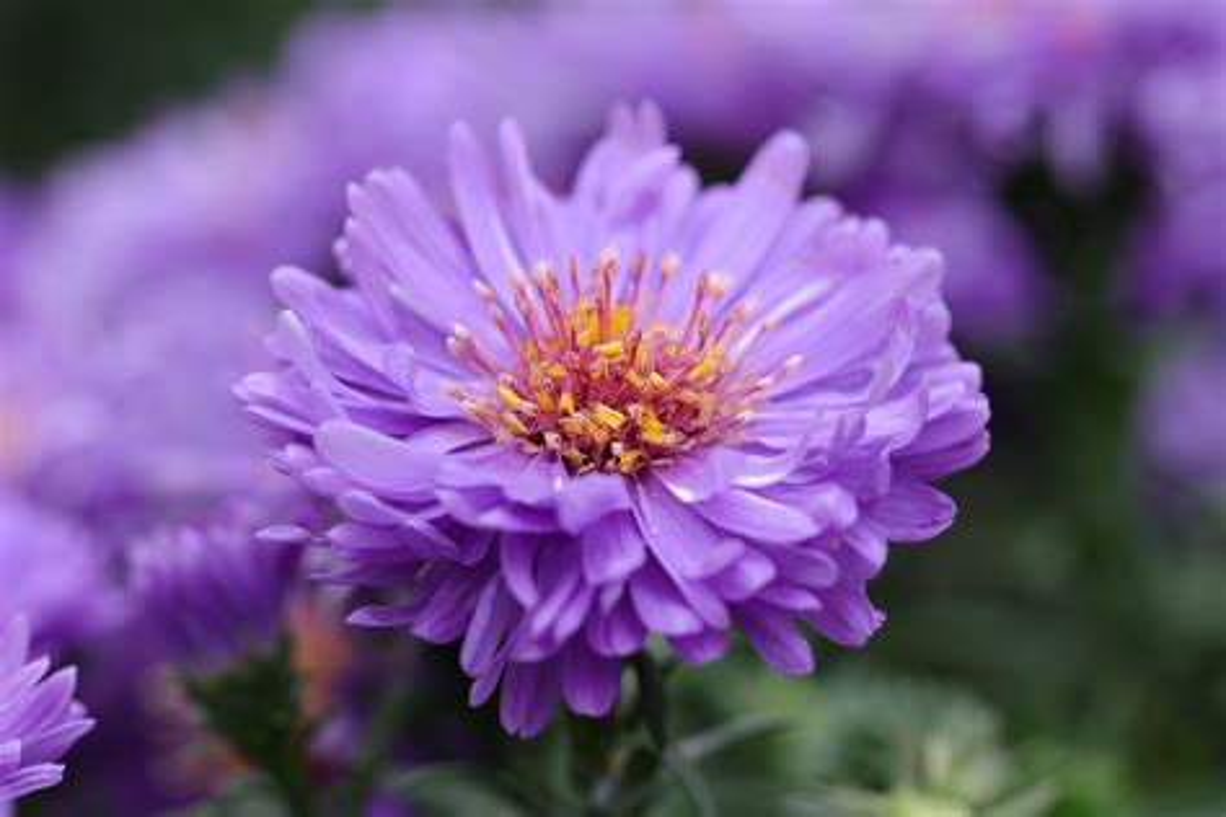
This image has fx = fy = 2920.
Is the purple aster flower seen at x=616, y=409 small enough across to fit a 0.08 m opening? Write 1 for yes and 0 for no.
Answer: 1
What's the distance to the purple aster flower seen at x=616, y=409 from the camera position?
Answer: 152 mm
